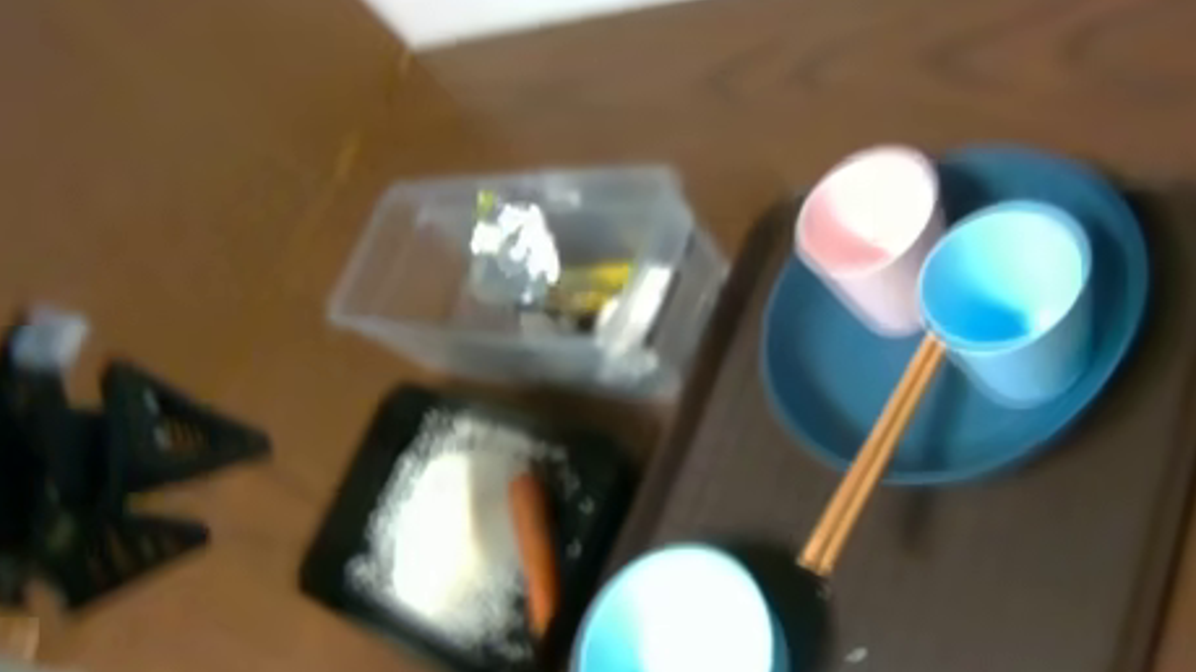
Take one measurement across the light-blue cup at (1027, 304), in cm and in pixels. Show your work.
Physical size ~ 7.5 cm
Opposite edges: (923, 304), (1090, 304)
Size in the image = 1090 - 923 = 167 px
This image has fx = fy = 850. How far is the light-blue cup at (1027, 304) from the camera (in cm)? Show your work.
Depth = focal length * physical size / size in the image = 850 * 7.5 / 167 = 38.2 cm
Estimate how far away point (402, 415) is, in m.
0.706
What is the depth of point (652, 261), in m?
0.520
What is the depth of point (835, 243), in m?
0.459
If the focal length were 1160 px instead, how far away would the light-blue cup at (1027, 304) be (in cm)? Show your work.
Depth = focal length * physical size / size in the image = 1160 * 7.5 / 167 = 52.1 cm
